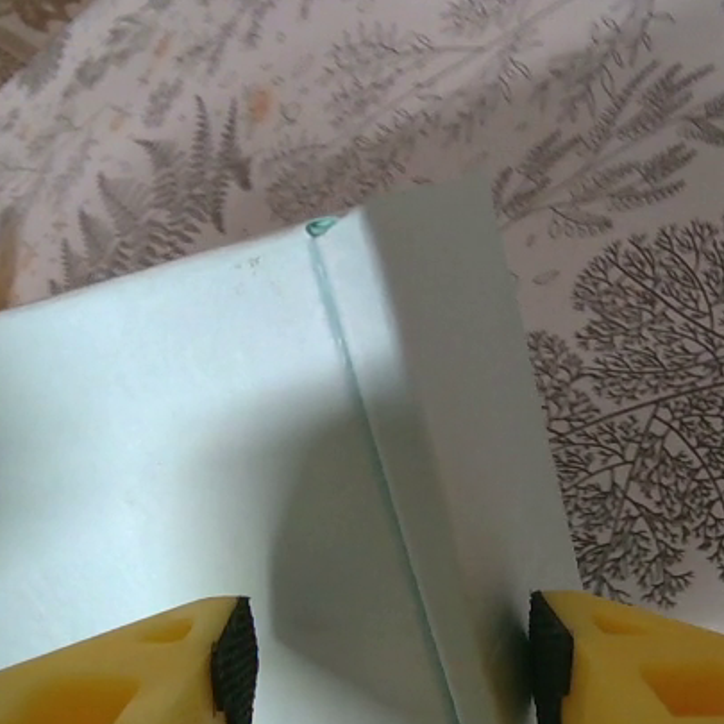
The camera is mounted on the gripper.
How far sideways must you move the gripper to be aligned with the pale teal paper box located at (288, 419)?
Left 1.4 centimeters
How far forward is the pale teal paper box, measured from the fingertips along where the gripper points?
Approximately 1.3 centimeters
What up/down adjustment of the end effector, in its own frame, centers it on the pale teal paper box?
Up 2.4 centimeters
